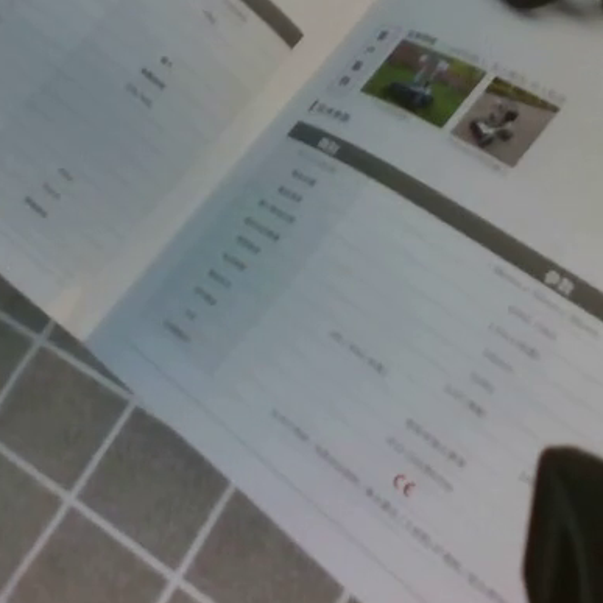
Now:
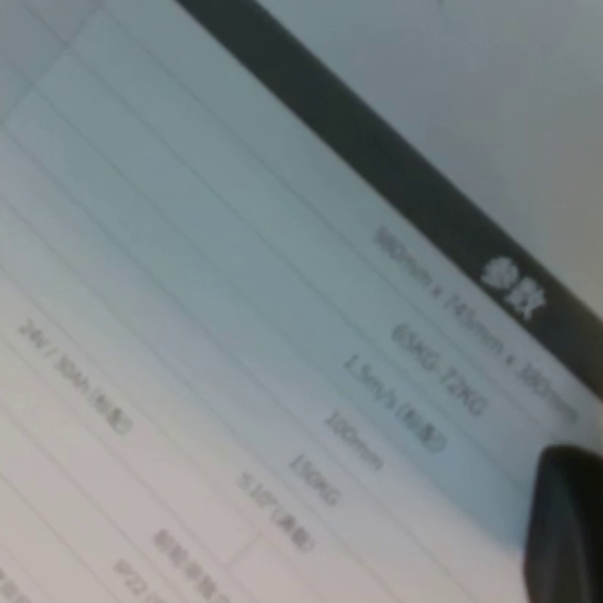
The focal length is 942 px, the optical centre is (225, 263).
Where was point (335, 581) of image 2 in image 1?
[499, 427]
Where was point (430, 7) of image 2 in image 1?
[500, 178]
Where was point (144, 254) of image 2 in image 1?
[386, 293]
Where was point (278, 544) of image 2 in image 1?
[468, 415]
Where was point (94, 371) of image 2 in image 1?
[368, 347]
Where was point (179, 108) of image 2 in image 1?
[395, 231]
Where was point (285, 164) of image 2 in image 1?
[446, 247]
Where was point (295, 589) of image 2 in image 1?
[480, 434]
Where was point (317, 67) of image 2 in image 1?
[454, 207]
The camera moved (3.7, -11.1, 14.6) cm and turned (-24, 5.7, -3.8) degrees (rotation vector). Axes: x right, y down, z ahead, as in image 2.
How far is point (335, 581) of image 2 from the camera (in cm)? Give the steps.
In image 1: (499, 427)
Lens distortion: small
Corrected for the turn = (499, 427) rotated by (24, -5.7, 3.8) degrees = (403, 42)
Disparity in y = 42 − 581 = -539 px
Pixels from centre = 42 − 263 = -221 px
Depth = (focal length × move down − pixels from centre × move ahead) ÷ disparity = (942 × (-11.1) − (-221) × 14.6) ÷ (-539) = (-10456.2 − (-3226.6)) ÷ (-539) = -7229.6 ÷ (-539) = 13.4 cm
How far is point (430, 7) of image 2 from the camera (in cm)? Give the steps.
In image 1: (500, 178)
Lens distortion: small
Corrected for the turn = (500, 178) rotated by (24, -5.7, 3.8) degrees = (449, -235)
Disparity in y = -235 − 7 = -242 px
Pixels from centre = -235 − 263 = -498 px
Depth = (focal length × move down − pixels from centre × move ahead) ÷ disparity = (942 × (-11.1) − (-498) × 14.6) ÷ (-242) = (-10456.2 − (-7270.8)) ÷ (-242) = -3185.4 ÷ (-242) = 13.2 cm
